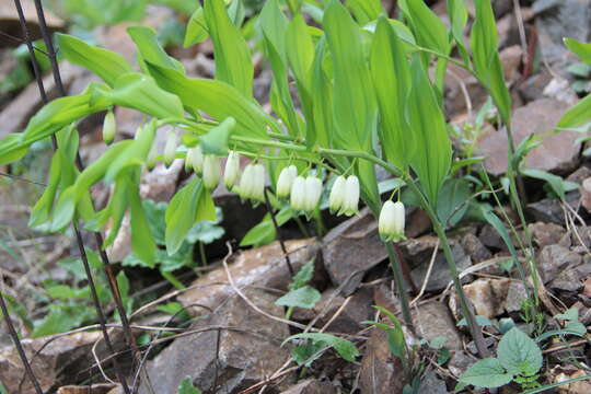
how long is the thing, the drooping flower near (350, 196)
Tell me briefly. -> around 0.020 m
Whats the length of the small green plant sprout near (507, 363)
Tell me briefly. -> Looks like 0.049 m.
